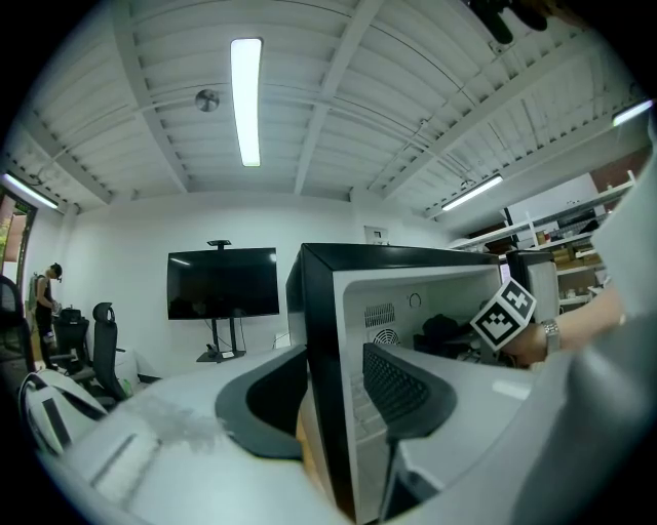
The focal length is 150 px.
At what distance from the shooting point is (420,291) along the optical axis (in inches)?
16.15

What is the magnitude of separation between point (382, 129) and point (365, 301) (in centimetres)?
202.7

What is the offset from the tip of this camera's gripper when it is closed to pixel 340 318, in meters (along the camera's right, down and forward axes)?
(-0.004, -0.017, -0.003)

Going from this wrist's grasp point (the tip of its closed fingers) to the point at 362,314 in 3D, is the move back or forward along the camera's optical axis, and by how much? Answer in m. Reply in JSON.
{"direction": "forward", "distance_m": 0.232}

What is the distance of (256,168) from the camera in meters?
1.80

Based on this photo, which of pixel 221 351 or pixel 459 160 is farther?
pixel 459 160

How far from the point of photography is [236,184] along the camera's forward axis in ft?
6.49

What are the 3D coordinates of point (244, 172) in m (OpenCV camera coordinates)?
(-1.268, -1.355, 1.824)

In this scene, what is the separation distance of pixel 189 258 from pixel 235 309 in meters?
0.76

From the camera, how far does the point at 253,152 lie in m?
1.17

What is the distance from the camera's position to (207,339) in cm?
147.0

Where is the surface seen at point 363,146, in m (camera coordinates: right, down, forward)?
(0.374, -1.537, 1.641)

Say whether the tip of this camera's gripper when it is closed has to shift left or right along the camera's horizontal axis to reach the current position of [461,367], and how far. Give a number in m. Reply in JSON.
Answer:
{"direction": "right", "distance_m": 0.048}

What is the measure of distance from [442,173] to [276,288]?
3.05 m

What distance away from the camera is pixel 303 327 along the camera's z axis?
0.375 ft

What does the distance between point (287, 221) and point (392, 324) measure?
2114mm

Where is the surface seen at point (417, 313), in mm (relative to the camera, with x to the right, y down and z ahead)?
(232, 127, 396)

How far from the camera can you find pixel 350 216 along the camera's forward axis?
8.225 feet

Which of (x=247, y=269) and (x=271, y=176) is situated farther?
(x=271, y=176)

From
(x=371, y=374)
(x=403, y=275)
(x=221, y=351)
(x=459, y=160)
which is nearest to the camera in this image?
(x=371, y=374)

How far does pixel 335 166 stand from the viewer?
198.6 cm

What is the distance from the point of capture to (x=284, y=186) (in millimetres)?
2222

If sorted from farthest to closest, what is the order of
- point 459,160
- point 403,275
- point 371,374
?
point 459,160
point 403,275
point 371,374

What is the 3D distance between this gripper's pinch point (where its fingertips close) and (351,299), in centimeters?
23.0

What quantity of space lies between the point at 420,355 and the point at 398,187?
275.0 cm

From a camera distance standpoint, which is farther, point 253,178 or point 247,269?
point 253,178

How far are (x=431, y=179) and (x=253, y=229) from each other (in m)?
3.01
